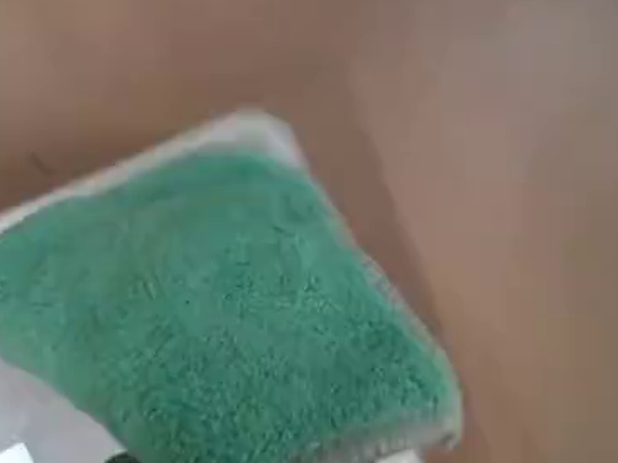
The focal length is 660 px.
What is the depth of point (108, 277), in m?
0.126
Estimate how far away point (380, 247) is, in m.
0.318
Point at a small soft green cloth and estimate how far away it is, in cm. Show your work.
Location: (198, 301)
Endpoints: (70, 399), (376, 270)
Size in pixels = √((376 − 70)² + (399 − 270)²) = 332 px
Real size ≈ 6.0 cm
Distance from the camera = focal length × real size / size in pixels = 660 × 6.0 / 332 = 11.9 cm
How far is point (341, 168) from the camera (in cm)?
30.7
